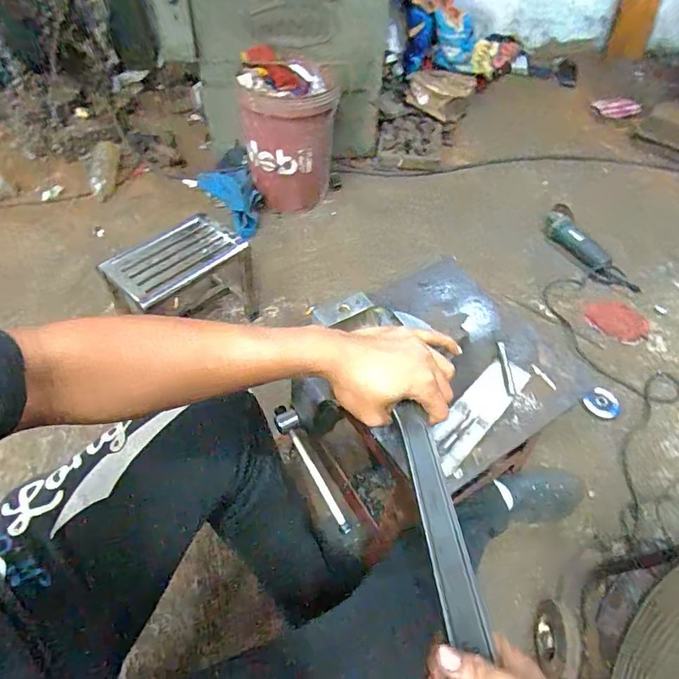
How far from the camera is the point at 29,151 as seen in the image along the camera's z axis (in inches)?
61.29

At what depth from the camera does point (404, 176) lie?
1.781 meters

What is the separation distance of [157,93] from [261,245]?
1030 mm

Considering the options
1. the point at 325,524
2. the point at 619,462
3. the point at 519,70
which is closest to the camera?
the point at 325,524

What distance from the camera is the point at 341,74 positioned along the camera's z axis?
4.904 feet

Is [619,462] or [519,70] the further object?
[519,70]

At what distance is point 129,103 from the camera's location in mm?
1871

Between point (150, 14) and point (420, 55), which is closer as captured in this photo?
point (150, 14)

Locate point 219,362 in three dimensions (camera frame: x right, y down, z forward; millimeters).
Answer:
(-99, 19, 383)

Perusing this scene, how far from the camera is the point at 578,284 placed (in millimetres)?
1385

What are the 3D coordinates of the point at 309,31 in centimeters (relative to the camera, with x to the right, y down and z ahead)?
(-9.2, -95.0, 142.5)

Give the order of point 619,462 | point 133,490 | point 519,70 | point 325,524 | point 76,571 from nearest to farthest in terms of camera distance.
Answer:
point 76,571
point 133,490
point 325,524
point 619,462
point 519,70

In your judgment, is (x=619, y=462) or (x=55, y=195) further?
(x=55, y=195)

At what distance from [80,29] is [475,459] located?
197.9 cm

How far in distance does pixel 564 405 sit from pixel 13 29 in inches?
78.28

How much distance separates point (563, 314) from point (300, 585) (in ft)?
3.343

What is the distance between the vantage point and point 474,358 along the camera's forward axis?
0.752m

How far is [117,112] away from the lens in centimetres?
187.9

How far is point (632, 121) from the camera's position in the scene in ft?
6.778

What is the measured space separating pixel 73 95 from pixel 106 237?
2.410 ft

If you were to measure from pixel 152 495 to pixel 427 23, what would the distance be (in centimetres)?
208.0

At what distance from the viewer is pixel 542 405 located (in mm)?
704

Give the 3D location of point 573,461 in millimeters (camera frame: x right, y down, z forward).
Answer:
(534, 278, 1053)
